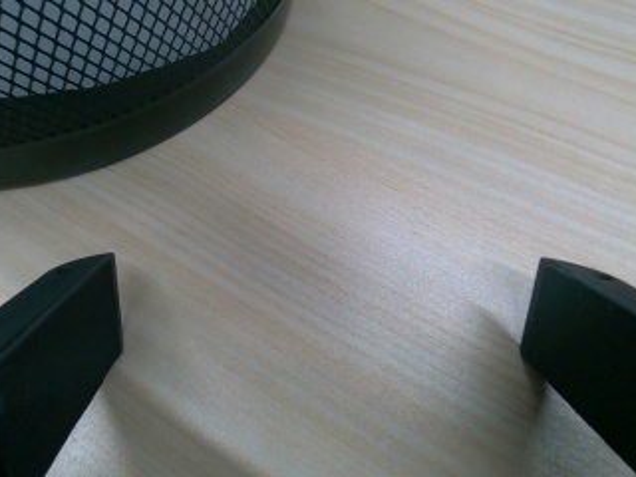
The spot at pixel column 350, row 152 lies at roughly 6.3 inches from the camera.
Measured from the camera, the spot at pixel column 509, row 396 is 4.8 inches away.
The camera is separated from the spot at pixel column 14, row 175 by 5.6 inches.
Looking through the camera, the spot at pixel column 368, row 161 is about 6.3 inches away.
